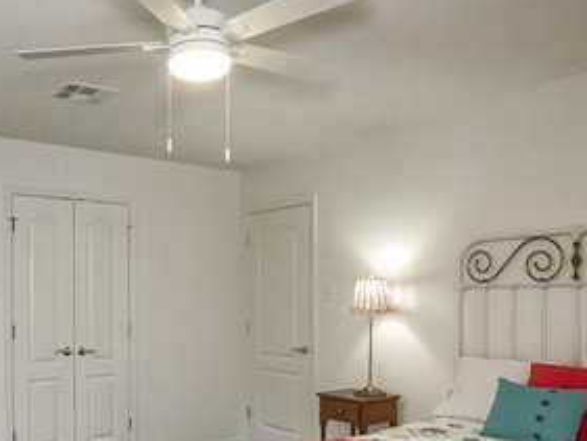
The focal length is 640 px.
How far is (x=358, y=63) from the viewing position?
335 centimetres

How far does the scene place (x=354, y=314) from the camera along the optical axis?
472 centimetres

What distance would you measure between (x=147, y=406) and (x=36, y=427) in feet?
3.01

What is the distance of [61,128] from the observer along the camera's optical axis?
432 centimetres

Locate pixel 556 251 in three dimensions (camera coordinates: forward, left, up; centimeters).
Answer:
(373, -143, -20)

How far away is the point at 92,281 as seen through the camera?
4.85 m

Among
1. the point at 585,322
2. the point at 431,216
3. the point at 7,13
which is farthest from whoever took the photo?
the point at 431,216

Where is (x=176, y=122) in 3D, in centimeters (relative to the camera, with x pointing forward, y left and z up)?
(425, 78, 63)

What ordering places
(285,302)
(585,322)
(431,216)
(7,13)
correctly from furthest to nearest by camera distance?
(285,302)
(431,216)
(585,322)
(7,13)

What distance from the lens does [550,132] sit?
3.83m

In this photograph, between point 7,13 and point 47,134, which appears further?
point 47,134

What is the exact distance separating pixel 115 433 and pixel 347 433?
1836 millimetres

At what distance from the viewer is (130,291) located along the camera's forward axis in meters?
5.05

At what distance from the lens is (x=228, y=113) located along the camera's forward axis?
161 inches

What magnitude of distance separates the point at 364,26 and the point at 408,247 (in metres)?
1.91

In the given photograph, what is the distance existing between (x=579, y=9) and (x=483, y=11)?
39 cm

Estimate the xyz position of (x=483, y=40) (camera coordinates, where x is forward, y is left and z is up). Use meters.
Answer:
(3.17, -0.84, 0.79)

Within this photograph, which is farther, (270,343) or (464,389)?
(270,343)

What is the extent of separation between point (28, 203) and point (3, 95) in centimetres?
119

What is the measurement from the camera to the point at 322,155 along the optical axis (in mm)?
5085

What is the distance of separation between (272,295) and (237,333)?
22.6 inches

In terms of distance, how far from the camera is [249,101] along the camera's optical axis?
3891 millimetres
